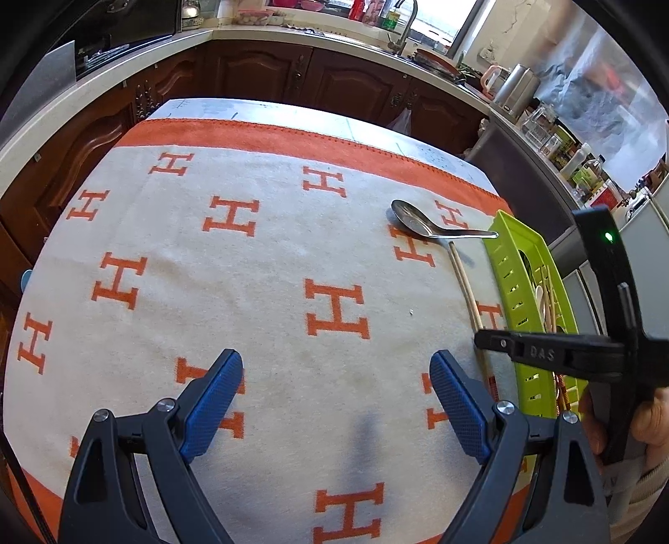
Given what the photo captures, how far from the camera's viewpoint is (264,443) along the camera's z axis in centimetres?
13.1

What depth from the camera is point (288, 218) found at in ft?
0.74

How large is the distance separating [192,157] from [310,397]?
10.75 inches

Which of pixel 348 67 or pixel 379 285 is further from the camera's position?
pixel 348 67

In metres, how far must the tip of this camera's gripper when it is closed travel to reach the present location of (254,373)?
0.06

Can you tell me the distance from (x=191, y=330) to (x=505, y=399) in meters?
0.28

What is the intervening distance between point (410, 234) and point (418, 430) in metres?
0.19

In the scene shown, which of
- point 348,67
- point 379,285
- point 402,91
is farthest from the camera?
point 402,91

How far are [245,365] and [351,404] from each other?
75 millimetres

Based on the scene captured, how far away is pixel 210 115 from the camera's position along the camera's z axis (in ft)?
0.98

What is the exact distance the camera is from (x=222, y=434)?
0.13 metres

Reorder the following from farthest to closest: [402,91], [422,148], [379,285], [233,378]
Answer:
[402,91] > [422,148] > [379,285] > [233,378]

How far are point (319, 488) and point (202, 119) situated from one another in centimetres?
43.7

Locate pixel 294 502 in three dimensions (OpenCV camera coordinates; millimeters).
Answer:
(-24, 135, 114)

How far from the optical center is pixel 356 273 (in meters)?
0.21

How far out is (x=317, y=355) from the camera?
17.1 cm

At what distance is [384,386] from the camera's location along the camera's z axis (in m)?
0.17

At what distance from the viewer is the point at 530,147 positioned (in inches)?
22.54

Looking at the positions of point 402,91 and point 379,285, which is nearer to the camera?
point 379,285

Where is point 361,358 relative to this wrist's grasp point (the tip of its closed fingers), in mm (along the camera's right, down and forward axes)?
(21, 19, 48)

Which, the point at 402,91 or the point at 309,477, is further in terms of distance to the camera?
the point at 402,91

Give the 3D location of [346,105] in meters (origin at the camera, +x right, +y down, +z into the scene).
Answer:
(0.051, -0.656, 0.783)

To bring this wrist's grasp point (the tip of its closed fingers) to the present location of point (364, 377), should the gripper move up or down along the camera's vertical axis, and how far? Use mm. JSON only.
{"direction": "down", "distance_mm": 31}

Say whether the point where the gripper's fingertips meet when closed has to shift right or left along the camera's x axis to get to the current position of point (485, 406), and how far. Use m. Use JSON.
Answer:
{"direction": "right", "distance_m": 0.053}

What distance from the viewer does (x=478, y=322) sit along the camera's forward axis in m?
0.22

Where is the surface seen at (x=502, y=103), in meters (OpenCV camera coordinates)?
(0.755, -0.799, 0.741)

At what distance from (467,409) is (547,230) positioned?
0.80m
